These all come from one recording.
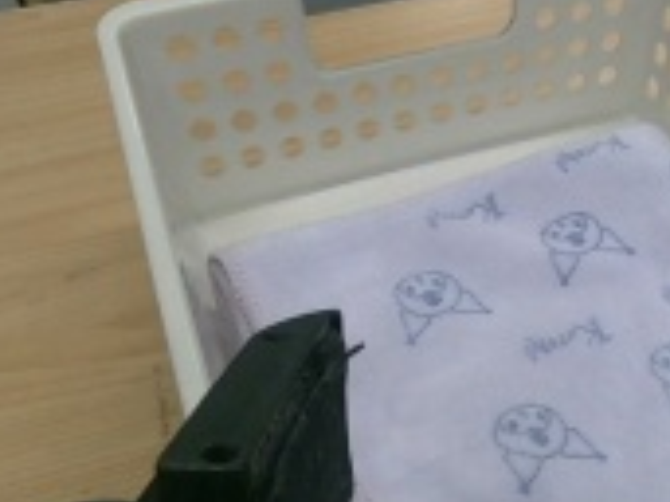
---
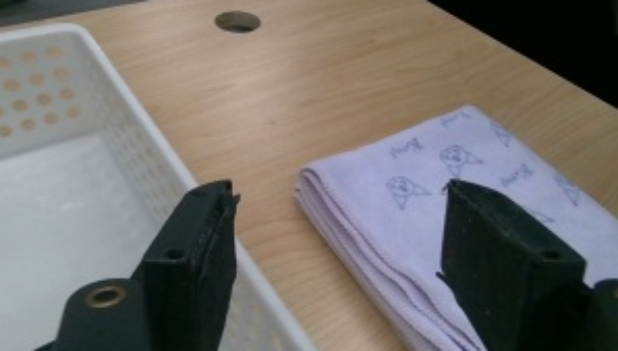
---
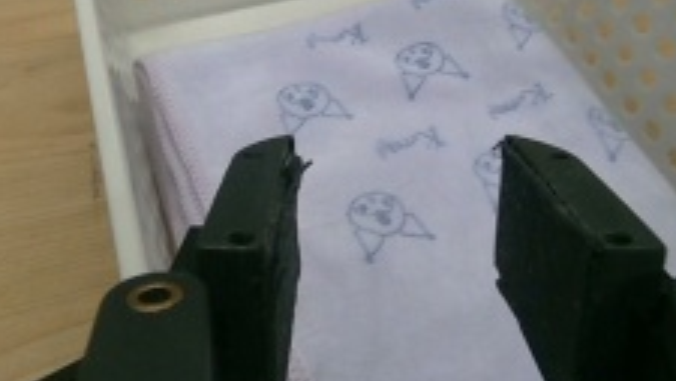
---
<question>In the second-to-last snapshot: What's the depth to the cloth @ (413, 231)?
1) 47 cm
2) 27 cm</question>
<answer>2</answer>
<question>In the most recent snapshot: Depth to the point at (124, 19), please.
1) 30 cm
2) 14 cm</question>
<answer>1</answer>
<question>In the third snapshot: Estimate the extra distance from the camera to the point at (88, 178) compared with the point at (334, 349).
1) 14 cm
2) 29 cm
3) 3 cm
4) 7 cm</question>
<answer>4</answer>
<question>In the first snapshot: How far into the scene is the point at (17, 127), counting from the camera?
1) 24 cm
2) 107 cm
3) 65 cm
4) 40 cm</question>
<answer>4</answer>
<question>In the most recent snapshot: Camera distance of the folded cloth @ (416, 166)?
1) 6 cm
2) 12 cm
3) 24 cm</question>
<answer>3</answer>
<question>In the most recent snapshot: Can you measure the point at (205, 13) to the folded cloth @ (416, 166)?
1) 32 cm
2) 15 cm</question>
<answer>2</answer>
